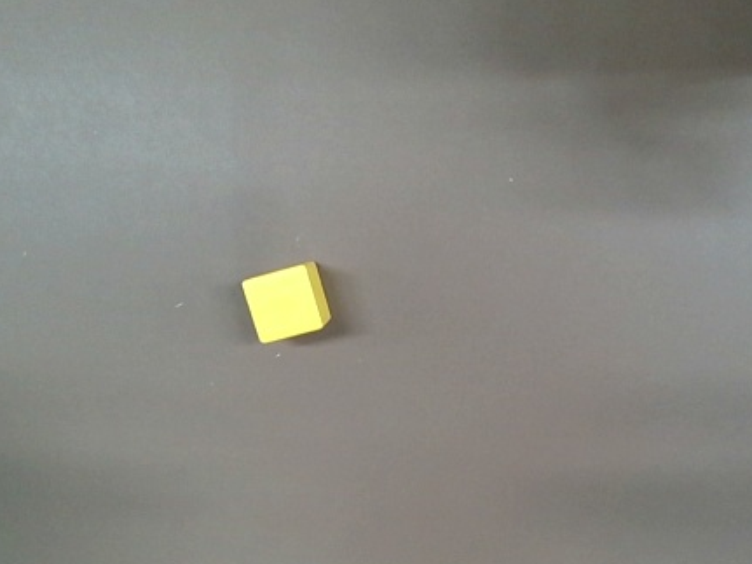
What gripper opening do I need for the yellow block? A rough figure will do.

55 mm

